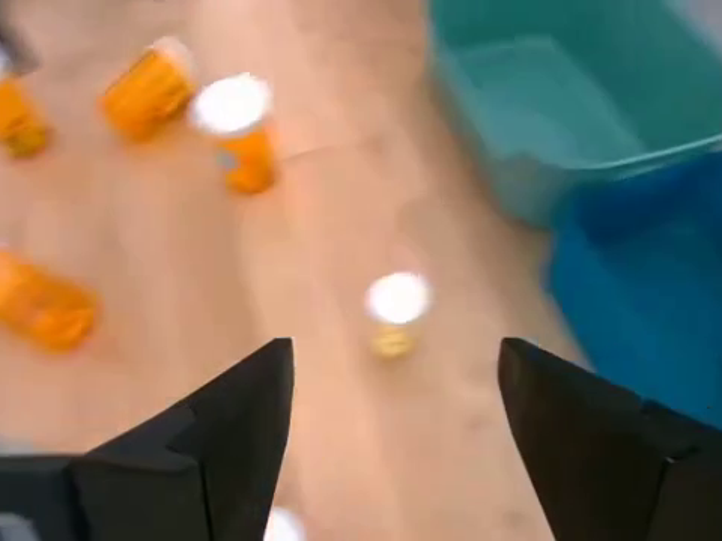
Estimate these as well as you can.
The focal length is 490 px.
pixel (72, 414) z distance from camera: 265 mm
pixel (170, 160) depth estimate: 353 mm
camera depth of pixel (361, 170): 348 mm
